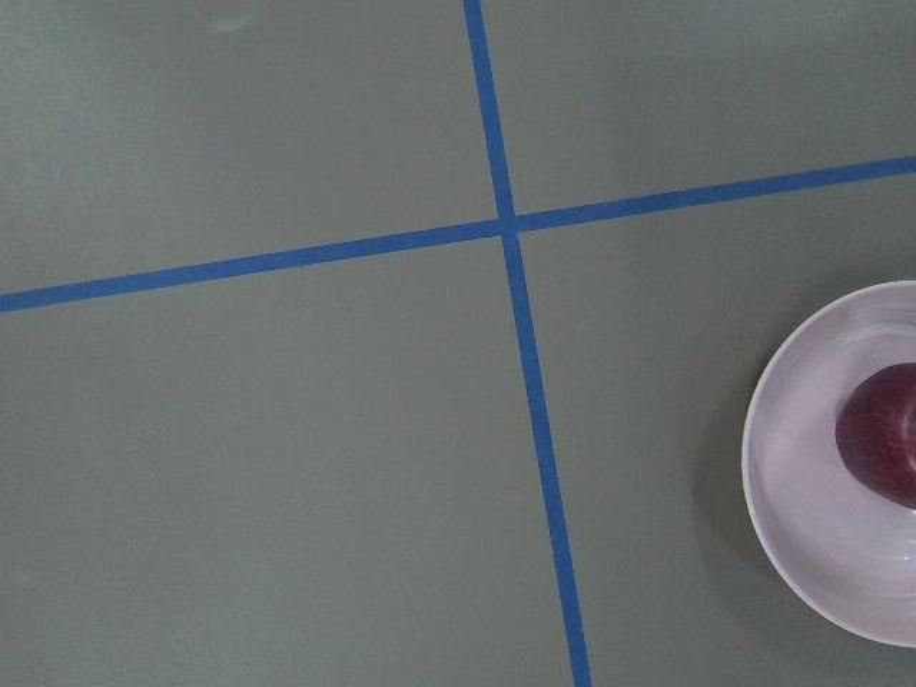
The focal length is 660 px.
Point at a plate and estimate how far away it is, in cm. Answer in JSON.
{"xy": [835, 537], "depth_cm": 37.8}
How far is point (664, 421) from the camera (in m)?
0.386
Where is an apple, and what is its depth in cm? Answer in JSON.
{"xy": [876, 422], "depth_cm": 33.9}
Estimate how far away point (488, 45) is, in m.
0.393
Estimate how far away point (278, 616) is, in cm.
37.8
